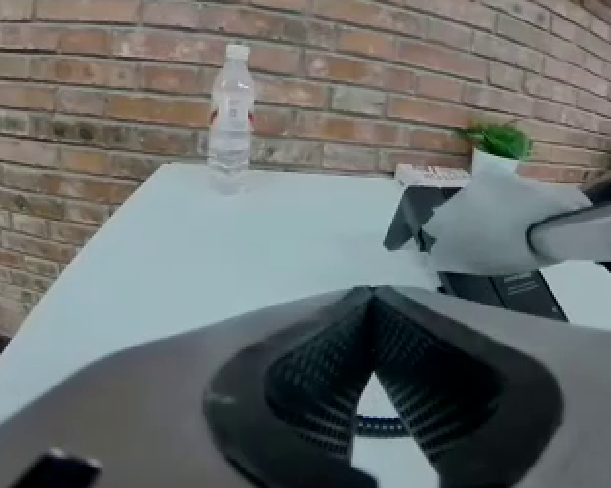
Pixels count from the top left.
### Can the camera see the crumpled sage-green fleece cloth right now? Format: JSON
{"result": false}

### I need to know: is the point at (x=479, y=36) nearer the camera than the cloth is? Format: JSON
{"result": false}

